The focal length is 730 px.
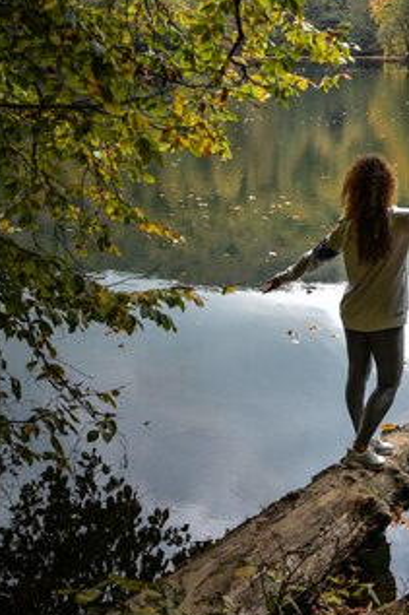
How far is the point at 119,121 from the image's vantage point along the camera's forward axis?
3.76 m

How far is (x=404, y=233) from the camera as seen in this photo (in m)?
5.20

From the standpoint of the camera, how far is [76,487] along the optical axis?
6.70 m

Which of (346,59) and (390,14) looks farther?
(390,14)

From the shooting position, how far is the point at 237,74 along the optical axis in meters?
4.81

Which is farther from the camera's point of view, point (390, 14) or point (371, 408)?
point (390, 14)

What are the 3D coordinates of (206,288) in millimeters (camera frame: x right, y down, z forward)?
(42, -332, 11891)

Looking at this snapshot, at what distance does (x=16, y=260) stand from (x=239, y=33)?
160 cm

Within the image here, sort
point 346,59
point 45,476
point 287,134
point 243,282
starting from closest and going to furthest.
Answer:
point 346,59 → point 45,476 → point 243,282 → point 287,134

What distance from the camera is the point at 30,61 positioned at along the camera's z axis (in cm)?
290

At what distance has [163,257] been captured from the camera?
13.5 meters

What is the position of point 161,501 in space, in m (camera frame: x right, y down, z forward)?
(-0.33, 1.58, 6.51)

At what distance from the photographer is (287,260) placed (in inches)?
519

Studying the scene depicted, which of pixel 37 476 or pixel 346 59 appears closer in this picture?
pixel 346 59

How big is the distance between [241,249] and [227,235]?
36.6 inches

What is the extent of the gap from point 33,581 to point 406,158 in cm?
1962

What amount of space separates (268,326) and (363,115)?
2638 centimetres

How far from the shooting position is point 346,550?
5.16 metres

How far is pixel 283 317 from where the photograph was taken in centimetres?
1068

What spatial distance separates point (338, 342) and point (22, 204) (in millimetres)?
6318

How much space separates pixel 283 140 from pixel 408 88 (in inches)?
979

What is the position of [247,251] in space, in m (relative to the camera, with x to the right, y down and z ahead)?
(0.81, -1.07, 13.82)

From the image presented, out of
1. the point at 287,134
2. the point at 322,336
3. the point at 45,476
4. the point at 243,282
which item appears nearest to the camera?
the point at 45,476
